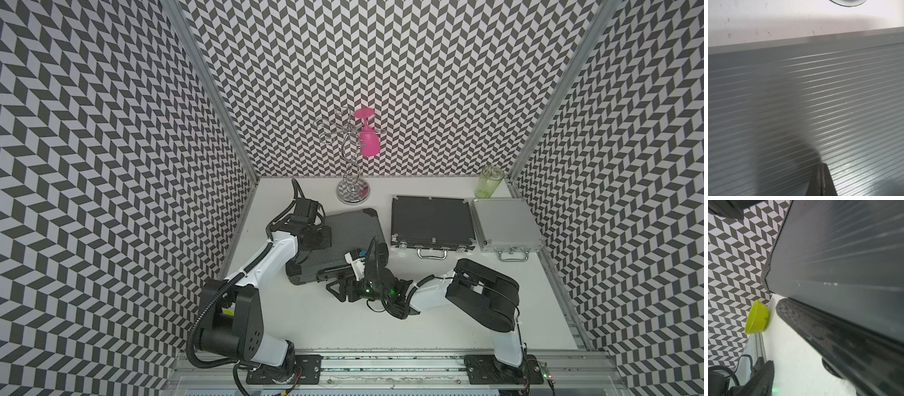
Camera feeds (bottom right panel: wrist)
Is the yellow-green bowl at (757, 318) right of the gripper or left of it?

I'm going with left.

how far forward along the gripper's pointing direction is the yellow-green bowl at (757, 318) relative to the finger tips
Answer in cm.

Close to 22.1 cm.

